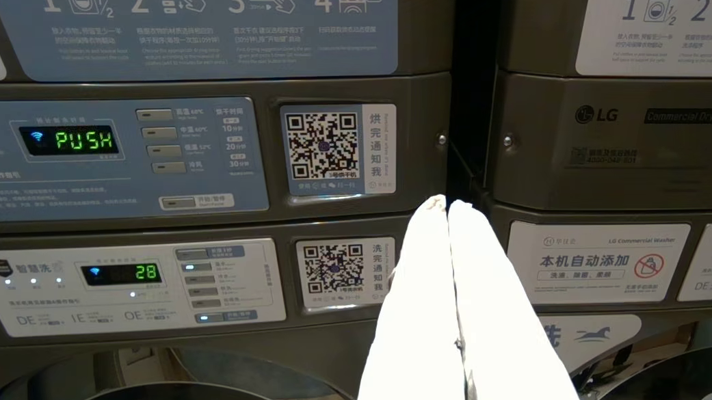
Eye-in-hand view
### For the longest reach from an image edge to the dryer control display, should the arm enter from the right or left edge?
Right

### Panning which way, left or right, would bring the dryer control display through the centre of the view before it exits?
Left

